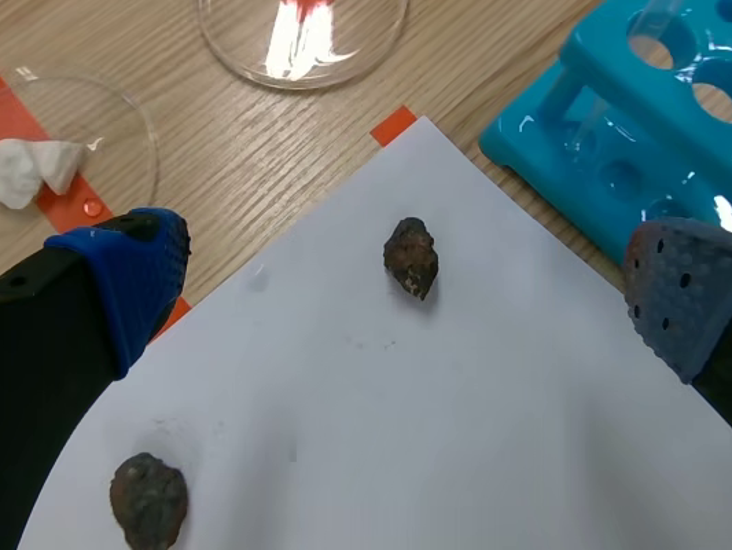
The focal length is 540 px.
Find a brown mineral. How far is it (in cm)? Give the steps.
Pixel: (409, 255)
Edges: (389, 239), (437, 271)
Size in pixels = √((437 − 389)² + (271 − 239)²) = 58 px
Actual size ≈ 1.9 cm
Depth = focal length × actual size / size in pixels = 540 × 1.9 / 58 = 17.7 cm
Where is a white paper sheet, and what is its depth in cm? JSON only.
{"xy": [333, 411], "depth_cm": 18.5}
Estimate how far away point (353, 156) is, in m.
0.214
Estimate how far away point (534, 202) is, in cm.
20.7
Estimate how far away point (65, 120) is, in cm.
22.1
